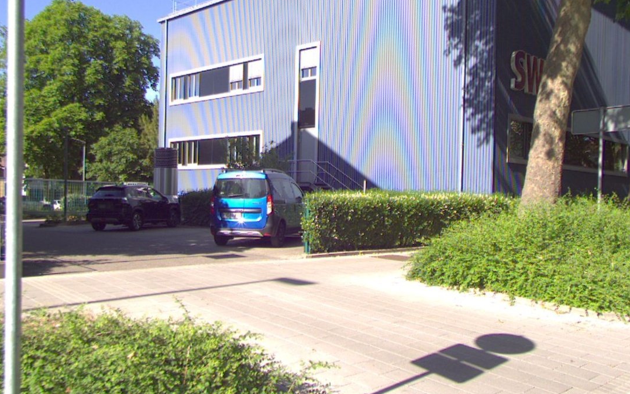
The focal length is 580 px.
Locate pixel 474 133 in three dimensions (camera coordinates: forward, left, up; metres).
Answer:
(23.60, -6.29, 2.40)

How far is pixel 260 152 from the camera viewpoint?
26423mm

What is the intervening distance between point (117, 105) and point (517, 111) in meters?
33.8

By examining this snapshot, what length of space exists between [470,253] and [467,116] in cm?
1559

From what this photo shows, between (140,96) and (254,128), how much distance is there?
20776 mm

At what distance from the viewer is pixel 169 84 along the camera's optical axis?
36.8 meters

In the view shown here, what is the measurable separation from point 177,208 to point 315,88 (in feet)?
33.8

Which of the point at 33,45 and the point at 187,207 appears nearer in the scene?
the point at 33,45

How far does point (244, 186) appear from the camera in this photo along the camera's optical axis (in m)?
13.4

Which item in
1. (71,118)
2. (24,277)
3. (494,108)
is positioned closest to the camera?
(24,277)

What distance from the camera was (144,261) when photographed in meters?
9.82

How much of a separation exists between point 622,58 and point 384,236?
25.0 metres

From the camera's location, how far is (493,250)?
8820 millimetres

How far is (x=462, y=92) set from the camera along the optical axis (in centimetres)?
2398

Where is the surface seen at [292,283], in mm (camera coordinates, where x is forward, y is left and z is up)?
(8469, 335, -1208)

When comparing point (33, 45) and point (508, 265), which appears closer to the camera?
point (33, 45)

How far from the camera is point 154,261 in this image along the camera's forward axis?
9.86 meters

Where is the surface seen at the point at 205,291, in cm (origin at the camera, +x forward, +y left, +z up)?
(746, 143, -118)

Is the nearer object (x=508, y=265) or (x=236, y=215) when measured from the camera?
(x=508, y=265)

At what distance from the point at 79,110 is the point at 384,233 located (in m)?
38.1

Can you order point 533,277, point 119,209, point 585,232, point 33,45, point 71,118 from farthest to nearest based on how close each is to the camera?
point 71,118 > point 119,209 > point 585,232 > point 533,277 > point 33,45

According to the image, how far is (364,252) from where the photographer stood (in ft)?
42.6

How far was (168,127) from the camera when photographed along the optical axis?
36.8m
